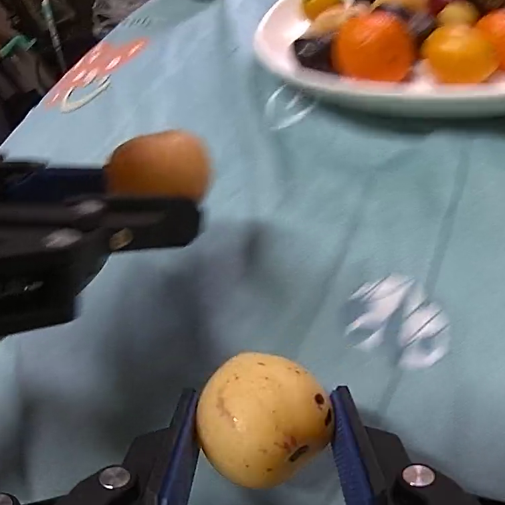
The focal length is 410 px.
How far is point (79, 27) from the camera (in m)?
1.253
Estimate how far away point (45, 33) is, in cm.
132.9
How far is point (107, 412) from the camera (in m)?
0.181
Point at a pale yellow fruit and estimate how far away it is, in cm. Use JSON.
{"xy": [264, 418], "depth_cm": 9.9}
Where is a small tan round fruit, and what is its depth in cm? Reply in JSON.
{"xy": [171, 161], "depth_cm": 13.2}
